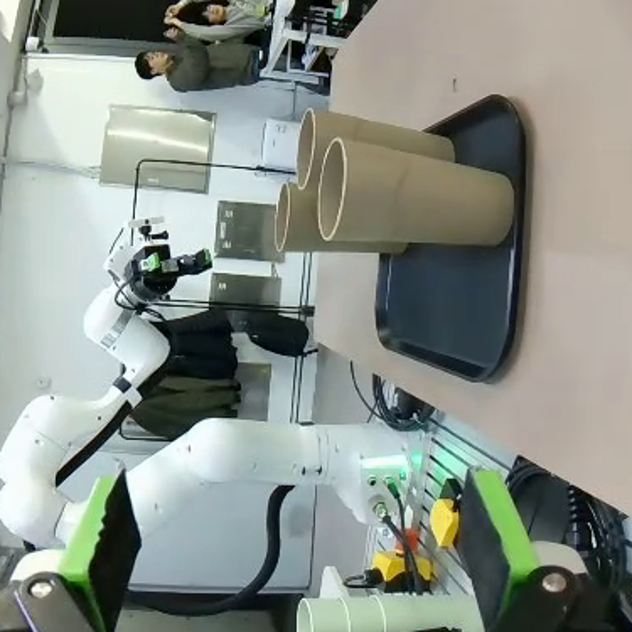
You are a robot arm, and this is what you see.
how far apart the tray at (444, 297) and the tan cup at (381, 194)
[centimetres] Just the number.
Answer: 20.9
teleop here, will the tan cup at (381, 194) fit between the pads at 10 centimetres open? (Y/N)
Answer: Y
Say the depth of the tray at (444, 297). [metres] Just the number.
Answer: 0.636
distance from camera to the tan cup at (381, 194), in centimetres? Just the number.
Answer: 46.5
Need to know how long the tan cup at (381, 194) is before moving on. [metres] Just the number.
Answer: 0.171
